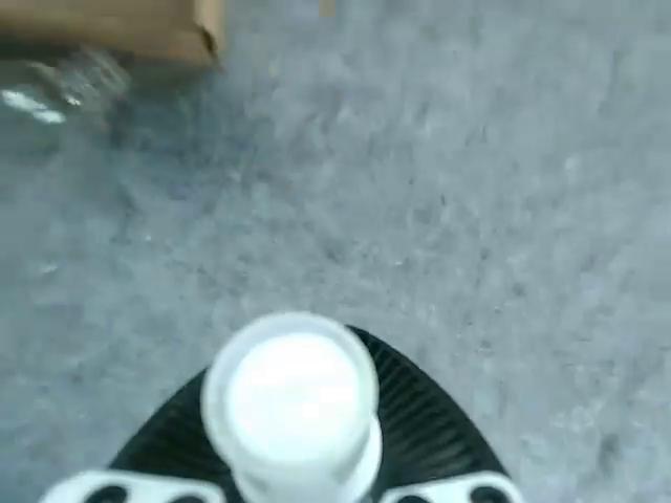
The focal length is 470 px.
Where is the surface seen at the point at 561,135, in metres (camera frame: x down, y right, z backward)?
(-0.048, 0.088, -0.196)

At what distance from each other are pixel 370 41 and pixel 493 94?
0.175 ft

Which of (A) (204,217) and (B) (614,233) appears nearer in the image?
(A) (204,217)

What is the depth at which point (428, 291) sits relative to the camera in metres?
0.195

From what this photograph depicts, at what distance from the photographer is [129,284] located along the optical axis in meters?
0.178

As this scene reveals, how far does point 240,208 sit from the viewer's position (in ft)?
0.592

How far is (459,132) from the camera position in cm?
19.0

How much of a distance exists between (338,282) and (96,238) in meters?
0.091

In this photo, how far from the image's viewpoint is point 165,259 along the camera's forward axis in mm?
179

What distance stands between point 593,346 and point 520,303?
0.133 feet

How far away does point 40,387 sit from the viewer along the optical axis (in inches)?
6.98

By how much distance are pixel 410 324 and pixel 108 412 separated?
122 millimetres

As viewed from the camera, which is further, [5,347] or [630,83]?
[630,83]

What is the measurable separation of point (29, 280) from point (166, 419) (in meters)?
0.121

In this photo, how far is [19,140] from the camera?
168mm

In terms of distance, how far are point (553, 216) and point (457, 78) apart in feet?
0.229

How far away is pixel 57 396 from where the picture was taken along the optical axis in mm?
179

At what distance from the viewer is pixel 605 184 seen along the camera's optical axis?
0.201 m

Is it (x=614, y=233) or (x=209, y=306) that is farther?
(x=614, y=233)

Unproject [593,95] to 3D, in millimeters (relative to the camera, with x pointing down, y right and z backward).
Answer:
(-65, 102, -196)

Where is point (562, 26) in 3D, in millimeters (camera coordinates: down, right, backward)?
(-91, 87, -192)
